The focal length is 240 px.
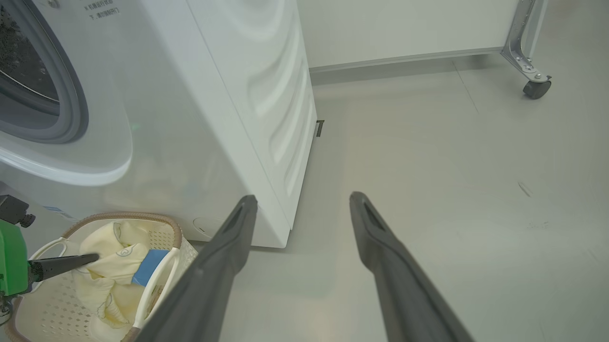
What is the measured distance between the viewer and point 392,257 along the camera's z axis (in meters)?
0.074

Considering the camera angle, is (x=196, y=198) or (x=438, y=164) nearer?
(x=196, y=198)

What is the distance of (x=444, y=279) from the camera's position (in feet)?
1.274

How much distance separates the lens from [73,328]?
0.413 metres

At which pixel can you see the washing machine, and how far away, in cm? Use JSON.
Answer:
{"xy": [228, 95], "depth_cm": 26.6}

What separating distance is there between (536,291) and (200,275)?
51.3cm

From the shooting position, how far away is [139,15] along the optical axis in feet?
0.535

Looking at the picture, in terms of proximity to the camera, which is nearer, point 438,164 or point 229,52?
point 229,52

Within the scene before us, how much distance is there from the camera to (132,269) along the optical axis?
36.3cm

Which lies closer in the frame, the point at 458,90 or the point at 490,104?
the point at 490,104

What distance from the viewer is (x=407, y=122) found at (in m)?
0.666

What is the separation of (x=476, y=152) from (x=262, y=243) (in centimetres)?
53.6

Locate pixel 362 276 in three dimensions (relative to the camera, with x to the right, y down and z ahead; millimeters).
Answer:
(104, 194, 417)

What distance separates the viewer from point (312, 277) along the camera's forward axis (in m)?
0.434

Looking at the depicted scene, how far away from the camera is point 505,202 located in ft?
1.496

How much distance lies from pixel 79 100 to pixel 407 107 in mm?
738

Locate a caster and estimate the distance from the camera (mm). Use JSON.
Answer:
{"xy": [535, 88], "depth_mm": 599}

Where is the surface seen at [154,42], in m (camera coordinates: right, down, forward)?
(-0.118, -0.099, 0.177)

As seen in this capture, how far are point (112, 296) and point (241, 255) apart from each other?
43.6cm
